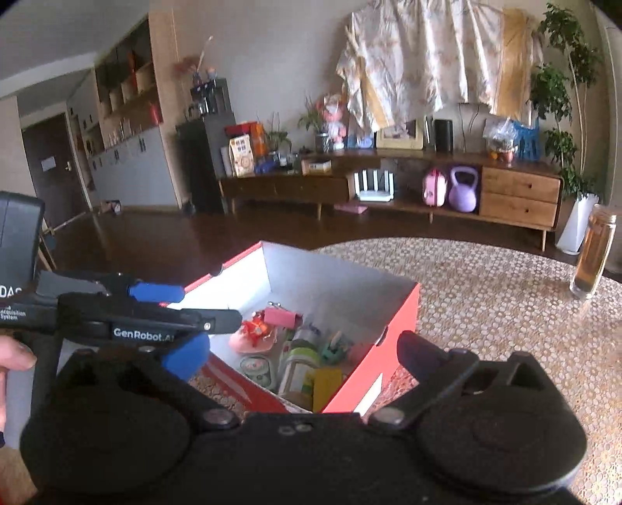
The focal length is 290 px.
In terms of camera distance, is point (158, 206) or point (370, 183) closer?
point (370, 183)

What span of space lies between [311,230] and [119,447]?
194.5cm

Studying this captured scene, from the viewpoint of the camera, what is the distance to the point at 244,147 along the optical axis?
7.252 feet

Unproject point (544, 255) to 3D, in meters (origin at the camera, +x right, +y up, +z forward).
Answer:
(1.408, 0.057, 1.269)

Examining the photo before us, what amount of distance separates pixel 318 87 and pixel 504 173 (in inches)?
55.02

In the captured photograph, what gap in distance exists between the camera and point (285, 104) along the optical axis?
2.032 metres

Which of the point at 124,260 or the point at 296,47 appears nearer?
the point at 296,47

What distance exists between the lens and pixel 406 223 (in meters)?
1.854

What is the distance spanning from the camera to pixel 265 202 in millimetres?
2580

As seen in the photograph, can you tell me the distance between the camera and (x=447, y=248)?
1.950 ft

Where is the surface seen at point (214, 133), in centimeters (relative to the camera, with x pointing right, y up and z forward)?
(-76.5, 111.8, 218.8)

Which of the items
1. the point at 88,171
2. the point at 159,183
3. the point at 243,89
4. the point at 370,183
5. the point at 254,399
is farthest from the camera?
the point at 88,171

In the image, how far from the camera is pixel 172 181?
269.6cm

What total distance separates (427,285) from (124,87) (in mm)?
3854

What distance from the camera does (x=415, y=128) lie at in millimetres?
1655

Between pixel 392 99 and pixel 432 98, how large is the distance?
28.6cm

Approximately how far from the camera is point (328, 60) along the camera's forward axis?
167.3cm

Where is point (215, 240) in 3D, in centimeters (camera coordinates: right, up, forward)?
(-66.7, 18.8, 208.2)

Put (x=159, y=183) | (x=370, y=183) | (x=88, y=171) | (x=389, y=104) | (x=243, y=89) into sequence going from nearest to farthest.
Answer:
(x=389, y=104) < (x=370, y=183) < (x=243, y=89) < (x=159, y=183) < (x=88, y=171)

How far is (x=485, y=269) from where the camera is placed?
0.504 m

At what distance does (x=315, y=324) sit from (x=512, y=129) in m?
1.717

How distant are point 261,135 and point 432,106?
1.396m

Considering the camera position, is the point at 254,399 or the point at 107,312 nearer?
the point at 107,312
